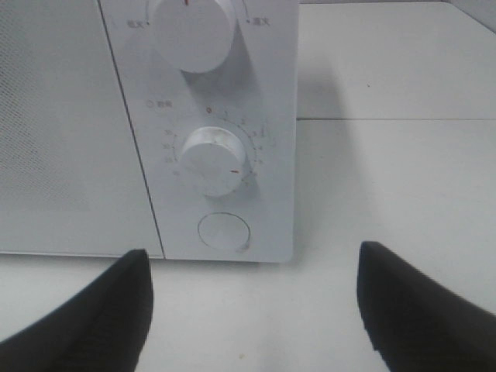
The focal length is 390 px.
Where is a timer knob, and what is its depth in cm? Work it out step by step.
Pixel: (215, 160)
Edge pixels: (194, 130), (236, 187)
Apparent size = √((236 − 194)² + (187 − 130)²) = 71 px
Actual size ≈ 3.9 cm
Distance from the camera = focal length × actual size / apparent size = 390 × 3.9 / 71 = 21.4 cm
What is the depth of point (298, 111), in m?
0.504
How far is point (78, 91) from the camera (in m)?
0.215
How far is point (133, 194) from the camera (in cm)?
25.2
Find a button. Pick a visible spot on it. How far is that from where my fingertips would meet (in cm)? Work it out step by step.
Where the fingertips would meet: at (248, 273), depth ≈ 12.0 cm
Button: at (225, 231), depth ≈ 26.1 cm
Ahead = object depth − fingertip depth = 26.1 − 12.0 = 14.1 cm
Right of the fingertips ≈ -1.6 cm
Down from the fingertips ≈ 0.8 cm
Straight-line distance = √(ahead² + right² + down²) = √(14.1² + (-1.6)² + 0.8²) = 14.2 cm
